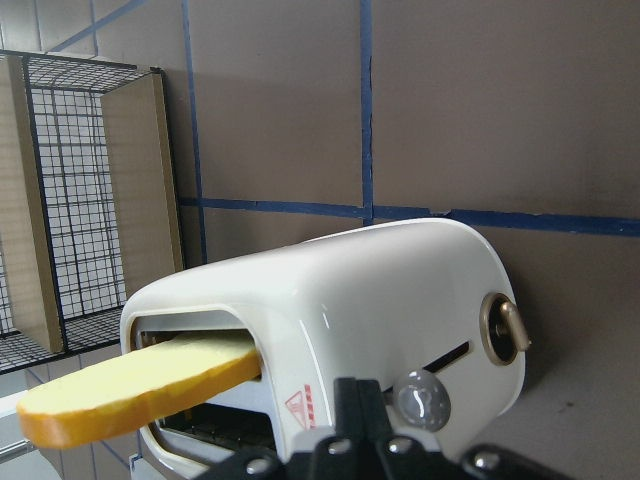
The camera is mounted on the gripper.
How far is the spot at (223, 164) from where the picture was taken? No need to be exact.
Answer:
The camera is 49 centimeters from the spot at (223, 164).
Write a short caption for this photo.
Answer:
Bread slice in a white toaster
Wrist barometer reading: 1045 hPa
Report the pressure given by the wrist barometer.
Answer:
1045 hPa
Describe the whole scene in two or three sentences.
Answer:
A glossy white toaster with a slice of bread sticking out of its slot is seen from a robot's camera, with part of a black gripper at the bottom edge. A black wire rack with wooden panels is at the left. The brown surface behind them is marked with strips of blue tape.
How far is the knob near (421, 398) from me, looking through this camera? No need to be exact.
Answer:
Somewhere near 18 centimeters.
Along the viewing direction, how far away is the spot at (421, 34)? No need to be exact.
Answer:
The depth is 31 centimeters.
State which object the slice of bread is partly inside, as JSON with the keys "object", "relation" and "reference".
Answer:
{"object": "slice of bread", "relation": "partly in", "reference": "white toaster"}
